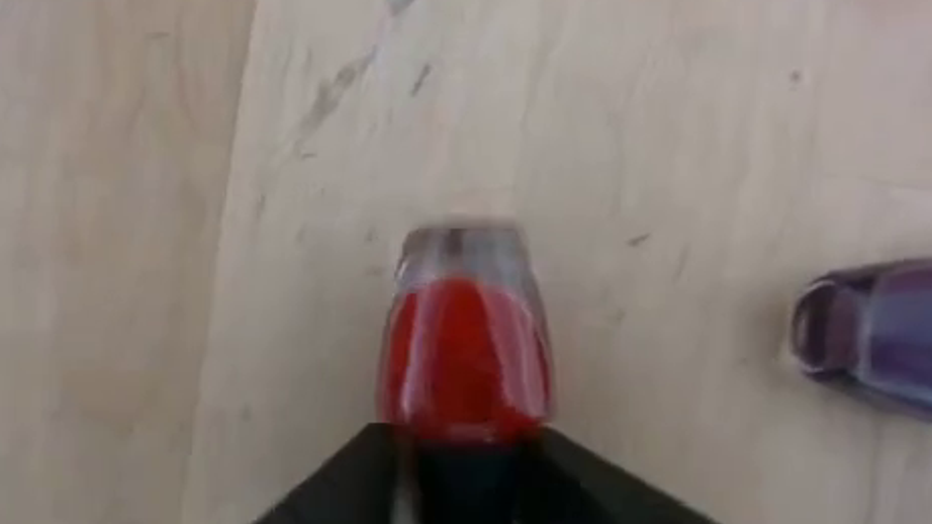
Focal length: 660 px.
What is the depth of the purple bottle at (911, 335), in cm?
8.1
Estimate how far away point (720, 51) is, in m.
0.07
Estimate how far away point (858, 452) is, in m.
0.08
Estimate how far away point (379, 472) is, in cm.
8.4
